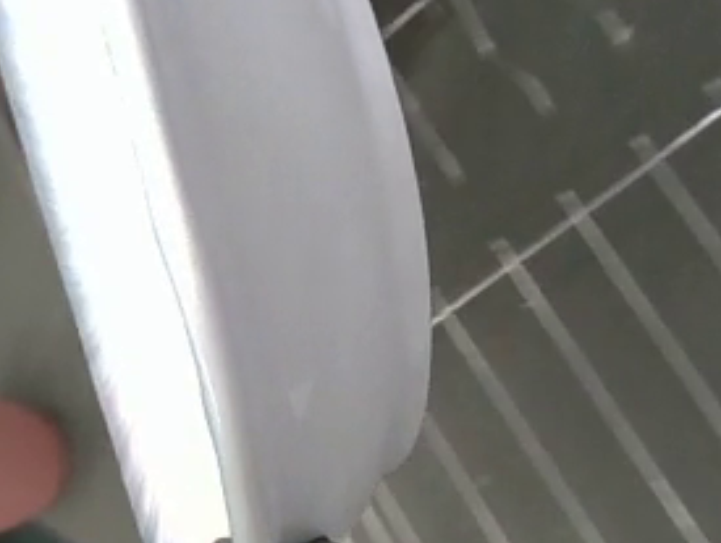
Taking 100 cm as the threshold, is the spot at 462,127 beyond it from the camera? Nope.
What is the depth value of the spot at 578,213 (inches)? Maybe 15.9 in.
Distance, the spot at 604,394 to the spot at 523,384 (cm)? roughly 3.2 cm
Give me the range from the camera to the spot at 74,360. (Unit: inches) The depth is 19.6 in.
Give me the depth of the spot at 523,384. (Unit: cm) 40.3 cm or so.
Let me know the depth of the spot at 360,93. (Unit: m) Approximately 0.146 m.
